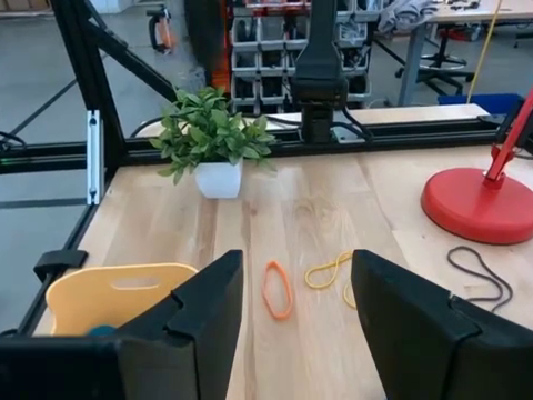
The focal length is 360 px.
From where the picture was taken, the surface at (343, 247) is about 45.3 centimetres away.
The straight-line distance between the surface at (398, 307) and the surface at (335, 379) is 28.2 centimetres.
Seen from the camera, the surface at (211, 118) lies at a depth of 46.5 centimetres.
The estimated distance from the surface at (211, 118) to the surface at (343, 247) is 23.6 centimetres.
